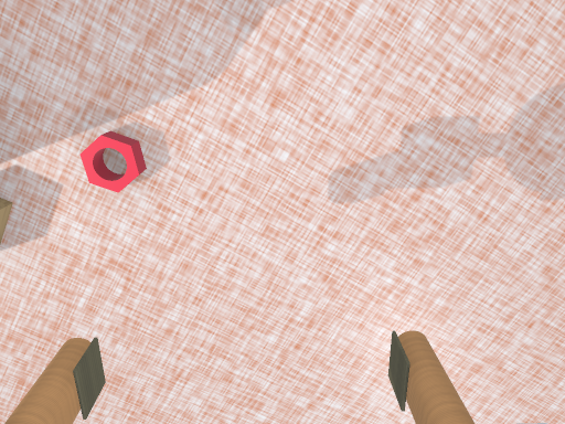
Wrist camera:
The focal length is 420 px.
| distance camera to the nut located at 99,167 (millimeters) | 214 |
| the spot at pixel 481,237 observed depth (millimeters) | 241 |
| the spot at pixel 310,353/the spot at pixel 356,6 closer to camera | spot at pixel 356,6 |
